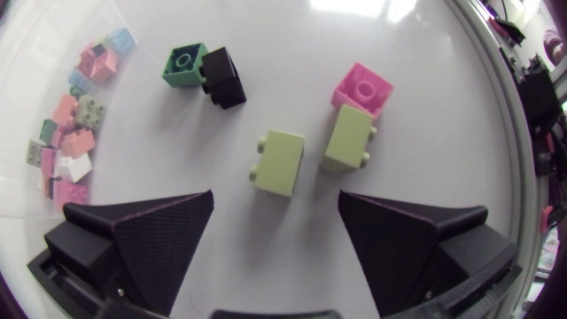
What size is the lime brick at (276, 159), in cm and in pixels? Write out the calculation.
Actual size ≈ 3.1 cm
Edges: (269, 191), (284, 132)
Size in pixels = √((284 - 269)² + (191 - 132)²) = 61 px
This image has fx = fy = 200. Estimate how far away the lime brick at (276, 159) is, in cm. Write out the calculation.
Depth = focal length × actual size / size in pixels = 200 × 3.1 / 61 = 10.2 cm
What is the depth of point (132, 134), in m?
0.152
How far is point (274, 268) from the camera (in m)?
0.111
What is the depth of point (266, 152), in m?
0.101
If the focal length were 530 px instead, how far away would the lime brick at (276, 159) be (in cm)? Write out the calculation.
Depth = focal length × actual size / size in pixels = 530 × 3.1 / 61 = 26.9 cm
